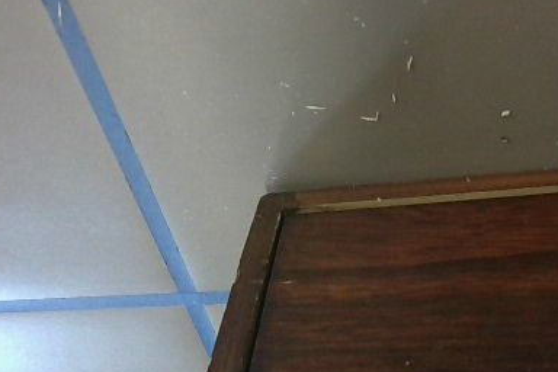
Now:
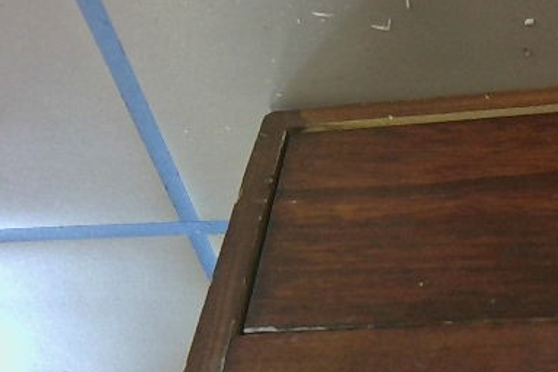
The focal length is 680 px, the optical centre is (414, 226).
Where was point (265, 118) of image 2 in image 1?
[261, 199]
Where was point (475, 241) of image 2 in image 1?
[458, 321]
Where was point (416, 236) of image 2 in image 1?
[402, 316]
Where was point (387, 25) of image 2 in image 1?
[375, 116]
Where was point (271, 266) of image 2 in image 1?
[267, 346]
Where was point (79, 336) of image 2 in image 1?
out of view
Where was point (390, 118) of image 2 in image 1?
[378, 200]
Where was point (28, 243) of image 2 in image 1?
[30, 313]
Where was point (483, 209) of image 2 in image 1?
[464, 290]
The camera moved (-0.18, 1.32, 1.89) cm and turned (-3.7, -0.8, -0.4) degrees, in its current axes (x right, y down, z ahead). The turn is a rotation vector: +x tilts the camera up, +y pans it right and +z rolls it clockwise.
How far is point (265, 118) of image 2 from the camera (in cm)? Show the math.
Match in image 1: (261, 199)
Lens distortion: small
Corrected for the turn = (261, 199) rotated by (3.7, 0.8, 0.4) degrees = (271, 154)
Parallax in y = 154 − 118 = 36 px
Pixels from centre = 154 − 226 = -72 px
Depth = (focal length × move down − pixels from centre × move ahead) ÷ parallax = (680 × 1.32 − (-72) × 1.89) ÷ 36 = (897.6 − (-136.08)) ÷ 36 = 1033.68 ÷ 36 = 28.7 cm
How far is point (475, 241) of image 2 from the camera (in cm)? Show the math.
Match in image 1: (458, 321)
Lens distortion: small
Corrected for the turn = (458, 321) rotated by (3.7, 0.8, 0.4) degrees = (467, 277)
Parallax in y = 277 − 241 = 36 px
Pixels from centre = 277 − 226 = 51 px
Depth = (focal length × move down − pixels from centre × move ahead) ÷ parallax = (680 × 1.32 − 51 × 1.89) ÷ 36 = (897.6 − 96.39) ÷ 36 = 801.21 ÷ 36 = 22.3 cm
